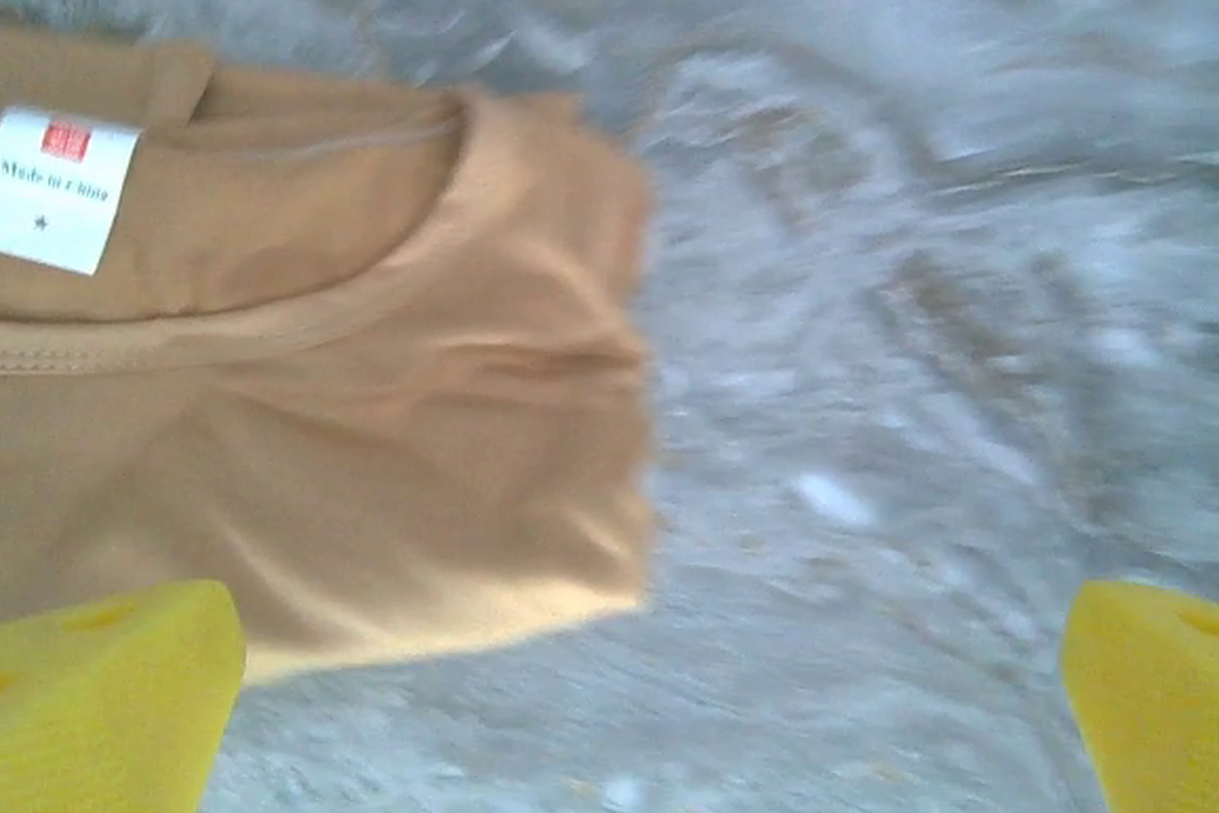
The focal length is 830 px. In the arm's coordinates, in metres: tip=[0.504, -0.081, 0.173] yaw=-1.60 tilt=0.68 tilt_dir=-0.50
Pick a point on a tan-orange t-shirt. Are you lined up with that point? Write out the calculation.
Tan-orange t-shirt: at (340, 384)
Going straight down, the gripper lands at: (484, 526)
Error right in the picture: about -0.036 m
Error up in the picture: about 0.035 m
Picture right, in the arm's axes = (cos(yaw), sin(yaw)) = (cos(-1.60), sin(-1.60)) = (-0.029, -1.000)
Picture up, in the arm's axes = (-sin(yaw), cos(yaw)) = (1.000, -0.029)
Move = error right * picture right + error up * picture up = -0.036 * (-0.029, -1.000) + 0.035 * (1.000, -0.029) = (0.036, 0.035) m
Target = tip + move = (0.504, -0.081) + (0.036, 0.035) = (0.540, -0.046) m
Length of the move = sqrt(0.036^2 + 0.035^2) = 0.050 m
Lined up (within 0.02 m)? 0.050 >= 0.02, so no
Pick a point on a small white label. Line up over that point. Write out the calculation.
Small white label: at (60, 167)
Going straight down, the gripper lands at: (484, 526)
Error right in the picture: about -0.097 m
Error up in the picture: about 0.081 m
Picture right, in the arm's axes = (cos(yaw), sin(yaw)) = (cos(-1.60), sin(-1.60)) = (-0.029, -1.000)
Picture up, in the arm's axes = (-sin(yaw), cos(yaw)) = (1.000, -0.029)
Move = error right * picture right + error up * picture up = -0.097 * (-0.029, -1.000) + 0.081 * (1.000, -0.029) = (0.084, 0.095) m
Target = tip + move = (0.504, -0.081) + (0.084, 0.095) = (0.588, 0.014) m
Length of the move = sqrt(0.084^2 + 0.095^2) = 0.127 m
Lined up to begin with (within 0.02 m)? 0.127 >= 0.02, so no
